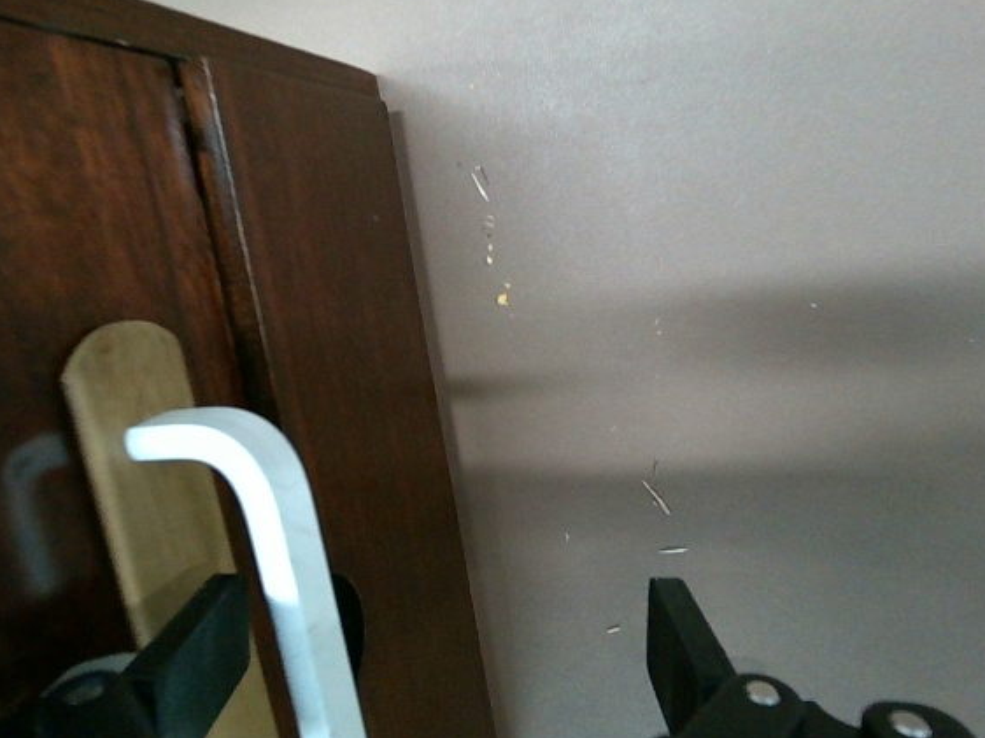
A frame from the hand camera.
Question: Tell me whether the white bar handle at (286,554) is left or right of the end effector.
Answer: left

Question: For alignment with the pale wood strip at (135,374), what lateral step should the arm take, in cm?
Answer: left: 6.5

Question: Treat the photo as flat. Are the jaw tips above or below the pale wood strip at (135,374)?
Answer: below

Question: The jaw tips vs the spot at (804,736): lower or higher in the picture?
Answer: higher

